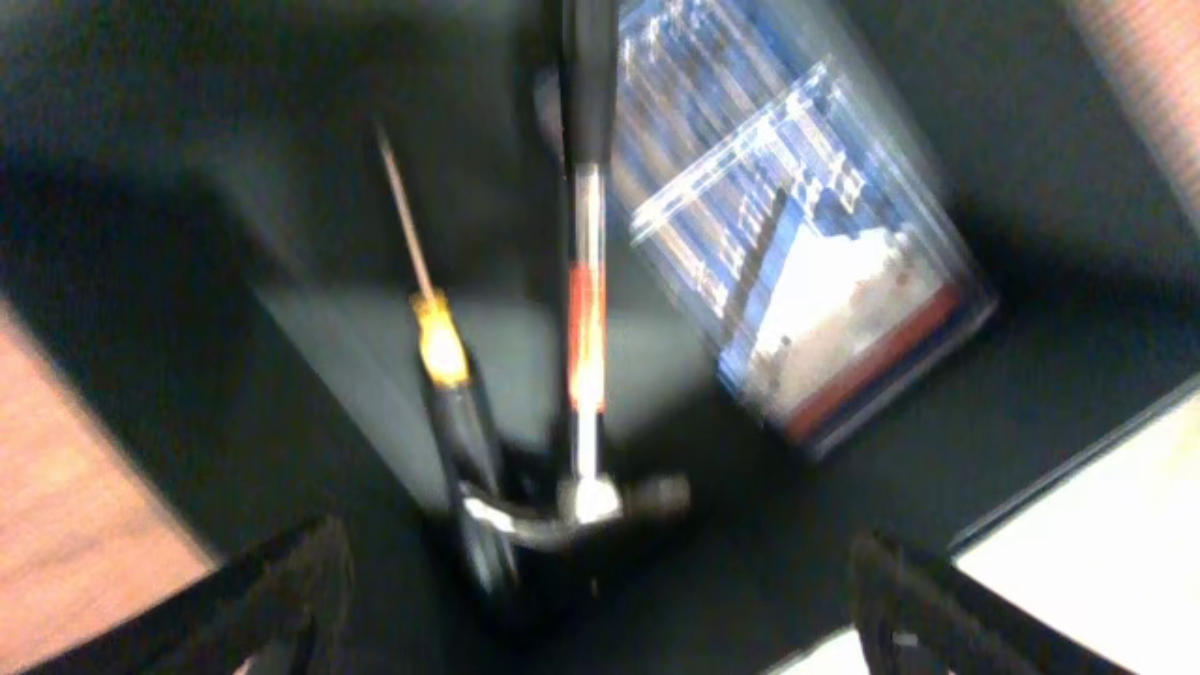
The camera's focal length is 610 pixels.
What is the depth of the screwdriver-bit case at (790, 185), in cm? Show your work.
Physical size ≈ 8.7 cm
Edges: (658, 275), (897, 113)
Apparent size = √((897 - 658)² + (275 - 113)²) = 289 px
Distance from the camera = focal length × physical size / apparent size = 610 × 8.7 / 289 = 18.4 cm
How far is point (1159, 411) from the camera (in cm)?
11.9
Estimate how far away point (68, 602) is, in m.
0.19
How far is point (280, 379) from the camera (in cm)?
16.7
